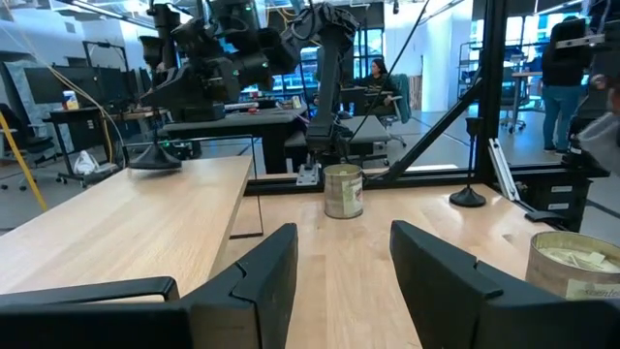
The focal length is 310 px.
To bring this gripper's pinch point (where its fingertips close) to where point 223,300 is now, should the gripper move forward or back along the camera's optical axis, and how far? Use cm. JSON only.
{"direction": "back", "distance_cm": 5.2}

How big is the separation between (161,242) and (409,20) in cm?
466.7

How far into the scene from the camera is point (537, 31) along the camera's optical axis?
4.09m

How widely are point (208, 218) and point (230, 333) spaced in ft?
0.79

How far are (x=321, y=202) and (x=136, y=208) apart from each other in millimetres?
429

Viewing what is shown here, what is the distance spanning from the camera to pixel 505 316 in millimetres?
52

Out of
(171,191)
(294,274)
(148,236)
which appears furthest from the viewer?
(171,191)

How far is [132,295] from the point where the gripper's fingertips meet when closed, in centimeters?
11.9

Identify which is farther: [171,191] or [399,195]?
[399,195]

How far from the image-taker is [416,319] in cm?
8.7

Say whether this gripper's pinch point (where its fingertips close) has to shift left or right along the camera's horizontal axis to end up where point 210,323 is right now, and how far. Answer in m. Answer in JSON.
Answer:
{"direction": "left", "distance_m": 0.023}

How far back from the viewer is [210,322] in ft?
0.13

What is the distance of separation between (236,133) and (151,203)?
792mm

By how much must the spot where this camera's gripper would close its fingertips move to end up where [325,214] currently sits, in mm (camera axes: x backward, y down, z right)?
(-515, 54, 14)

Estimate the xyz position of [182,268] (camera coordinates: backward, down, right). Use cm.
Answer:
(-19.6, 5.7, -8.2)

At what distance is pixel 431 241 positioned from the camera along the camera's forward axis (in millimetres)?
86

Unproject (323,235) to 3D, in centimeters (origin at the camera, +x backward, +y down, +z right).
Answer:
(-54.2, 9.9, 1.8)

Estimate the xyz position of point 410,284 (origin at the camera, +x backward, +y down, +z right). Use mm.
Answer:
(-90, 31, 28)

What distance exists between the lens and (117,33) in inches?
173.79

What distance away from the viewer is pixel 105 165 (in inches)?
157.09

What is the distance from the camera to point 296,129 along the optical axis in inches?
45.53

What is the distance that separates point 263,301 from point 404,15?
4.78m

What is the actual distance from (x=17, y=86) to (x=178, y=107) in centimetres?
478.6

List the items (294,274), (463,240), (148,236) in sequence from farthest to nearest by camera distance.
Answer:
1. (463,240)
2. (148,236)
3. (294,274)

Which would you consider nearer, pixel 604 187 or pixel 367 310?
pixel 367 310

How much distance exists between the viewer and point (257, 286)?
63 mm

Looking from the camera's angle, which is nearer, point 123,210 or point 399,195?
point 123,210
